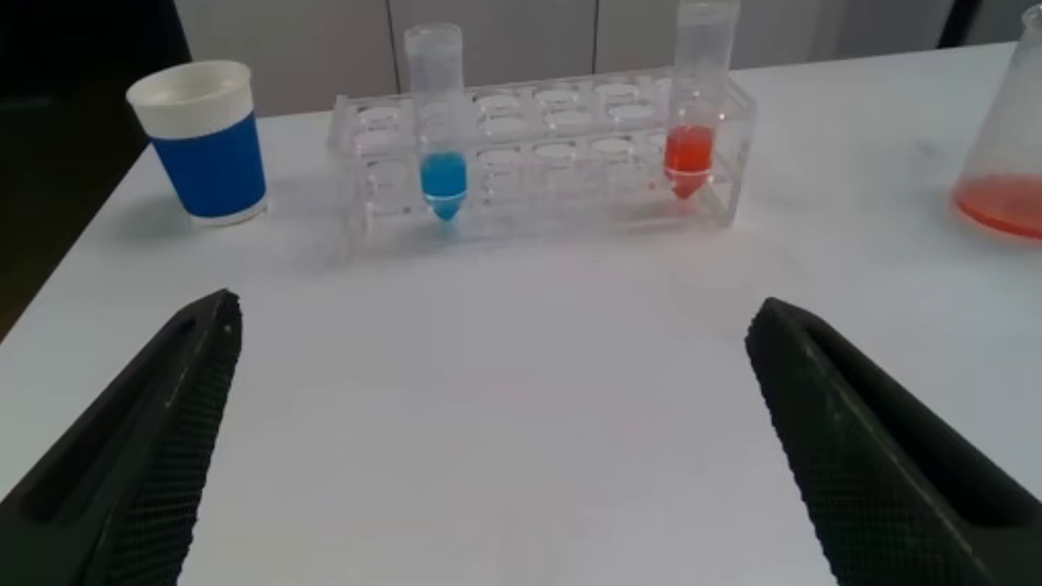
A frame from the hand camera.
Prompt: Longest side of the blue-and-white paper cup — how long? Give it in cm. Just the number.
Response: 10.4

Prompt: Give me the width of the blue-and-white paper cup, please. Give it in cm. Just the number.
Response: 6.3

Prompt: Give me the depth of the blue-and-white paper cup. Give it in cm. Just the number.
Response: 40.0

